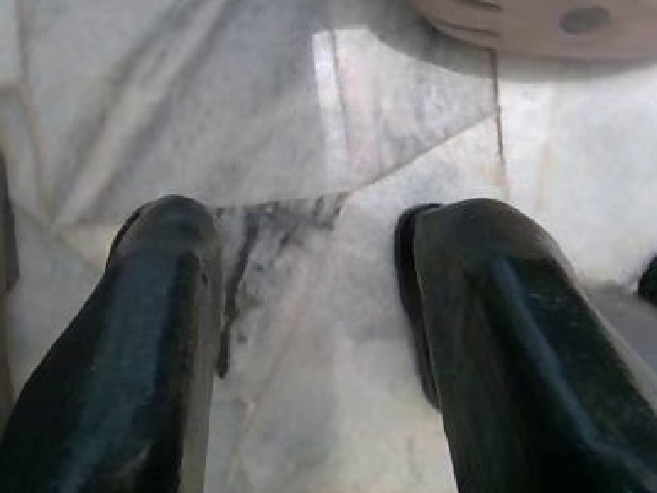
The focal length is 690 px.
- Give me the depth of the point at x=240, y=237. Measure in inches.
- Close to 24 inches.
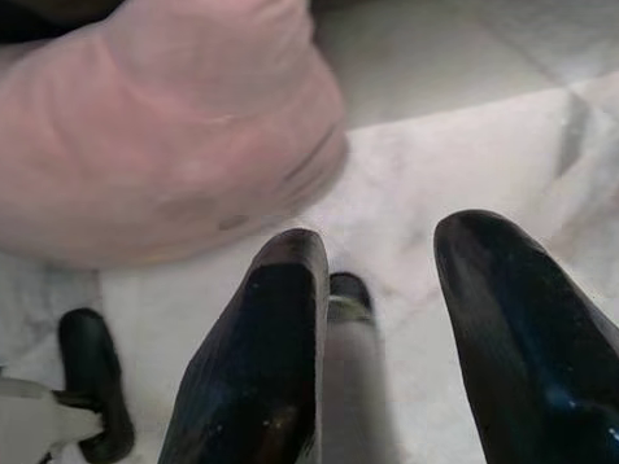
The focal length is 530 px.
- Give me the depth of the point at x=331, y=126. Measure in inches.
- Close to 18 inches.
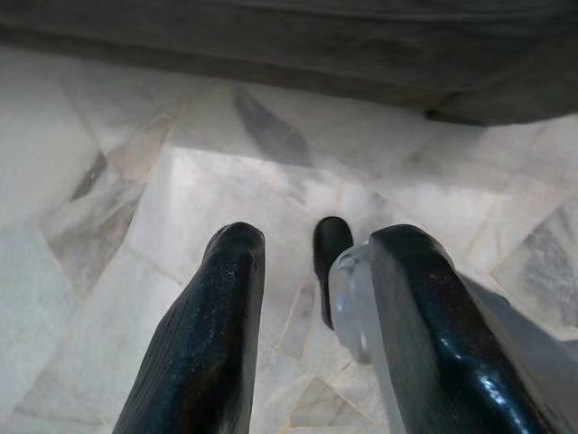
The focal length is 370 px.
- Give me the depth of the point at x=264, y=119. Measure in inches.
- Close to 25 inches.
